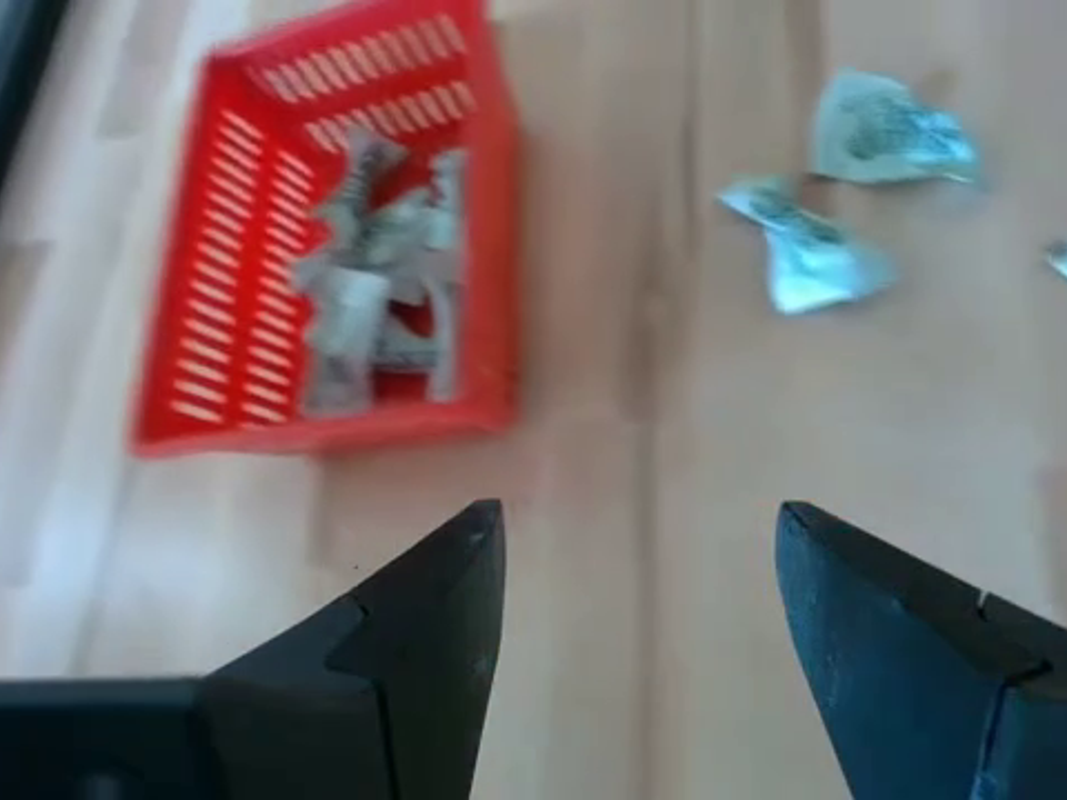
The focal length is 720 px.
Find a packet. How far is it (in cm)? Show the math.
Location: (890, 141)
Endpoints: (814, 127), (961, 127)
Span in the image = 961 − 814 = 147 px
Physical span ≈ 4.2 cm
Depth = focal length × physical span ÷ span in the image = 720 × 4.2 ÷ 147 = 20.6 cm
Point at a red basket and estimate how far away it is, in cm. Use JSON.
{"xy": [381, 65], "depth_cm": 25.4}
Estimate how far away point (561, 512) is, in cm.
21.9
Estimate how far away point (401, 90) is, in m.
0.262
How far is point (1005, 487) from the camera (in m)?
0.182
